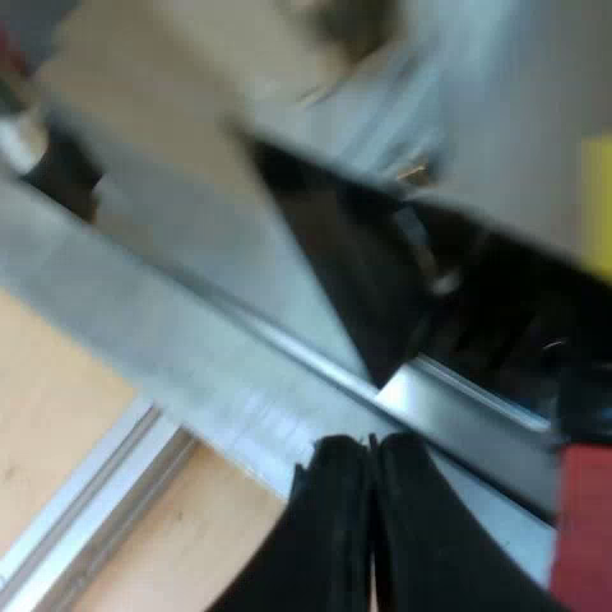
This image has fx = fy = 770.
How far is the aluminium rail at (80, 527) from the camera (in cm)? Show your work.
True size ~ 3.6 cm
Edges: (50, 501), (111, 553)
Size in the image = sqrt((111 - 50)**2 + (553 - 501)**2) = 80 px
Depth = focal length * true size / size in the image = 770 * 3.6 / 80 = 34.6 cm
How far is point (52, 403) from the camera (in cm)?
39.7
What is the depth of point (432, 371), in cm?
31.4
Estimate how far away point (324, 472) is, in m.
0.10
